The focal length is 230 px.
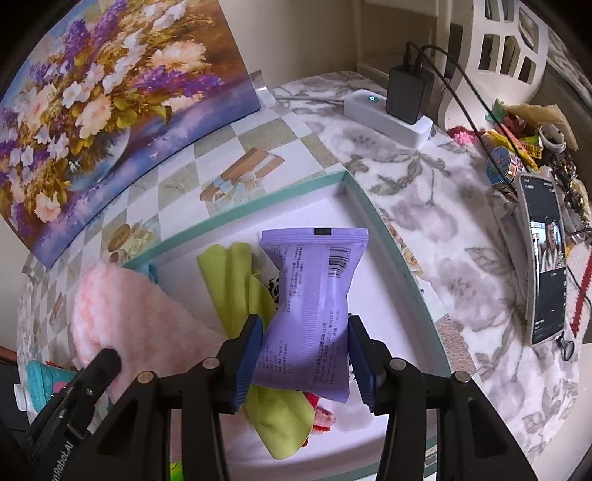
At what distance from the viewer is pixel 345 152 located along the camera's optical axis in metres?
0.237

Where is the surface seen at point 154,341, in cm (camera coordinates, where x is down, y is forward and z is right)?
(5.0, 11.3, -9.0)

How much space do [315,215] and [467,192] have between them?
0.178m

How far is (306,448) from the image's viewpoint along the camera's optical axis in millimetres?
133

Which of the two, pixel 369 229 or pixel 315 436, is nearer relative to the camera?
pixel 315 436

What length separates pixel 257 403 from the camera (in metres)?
0.116

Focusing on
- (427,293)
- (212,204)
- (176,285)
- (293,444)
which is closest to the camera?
(293,444)

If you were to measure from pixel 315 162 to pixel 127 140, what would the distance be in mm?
296

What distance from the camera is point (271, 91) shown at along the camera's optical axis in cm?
32.7

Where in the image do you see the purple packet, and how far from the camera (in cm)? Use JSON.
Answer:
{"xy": [315, 296], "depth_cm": 10.9}

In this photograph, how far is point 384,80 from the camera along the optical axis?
305mm

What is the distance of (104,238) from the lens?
0.257m

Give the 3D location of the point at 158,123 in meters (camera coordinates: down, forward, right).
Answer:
(-0.208, 0.248, -0.213)

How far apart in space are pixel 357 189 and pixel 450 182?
123mm

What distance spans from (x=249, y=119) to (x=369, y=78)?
24.9cm

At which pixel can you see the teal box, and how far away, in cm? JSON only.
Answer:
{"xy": [389, 252], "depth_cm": 16.8}

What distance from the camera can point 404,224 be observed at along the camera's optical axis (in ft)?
0.635

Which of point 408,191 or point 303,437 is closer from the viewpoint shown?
point 303,437

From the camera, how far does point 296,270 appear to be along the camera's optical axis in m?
0.114
